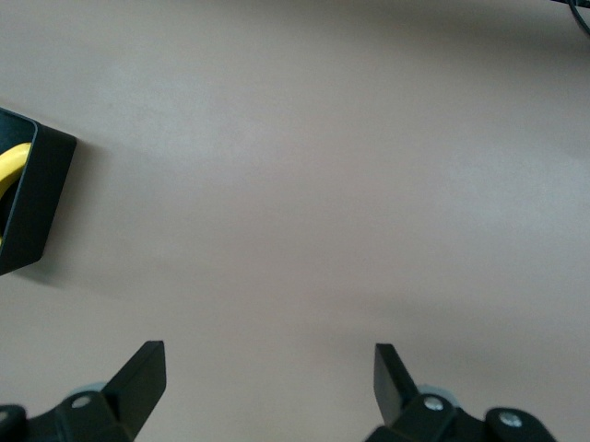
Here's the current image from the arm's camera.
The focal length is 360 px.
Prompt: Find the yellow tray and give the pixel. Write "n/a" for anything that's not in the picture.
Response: n/a

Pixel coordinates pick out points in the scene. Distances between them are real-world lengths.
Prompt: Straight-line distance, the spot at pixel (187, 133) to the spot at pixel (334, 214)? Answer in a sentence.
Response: Taking depth into account, the spot at pixel (187, 133) and the spot at pixel (334, 214) are 27.4 cm apart.

